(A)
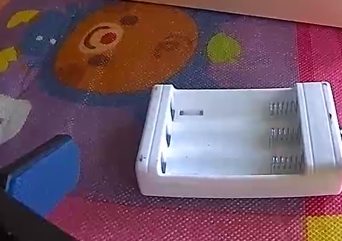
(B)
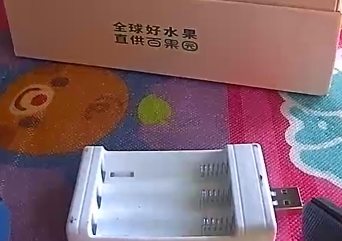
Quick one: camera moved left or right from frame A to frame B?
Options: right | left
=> right
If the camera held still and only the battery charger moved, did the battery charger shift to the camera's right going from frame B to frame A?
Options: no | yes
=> yes
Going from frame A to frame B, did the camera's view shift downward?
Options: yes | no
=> no
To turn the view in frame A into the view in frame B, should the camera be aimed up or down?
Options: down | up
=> up
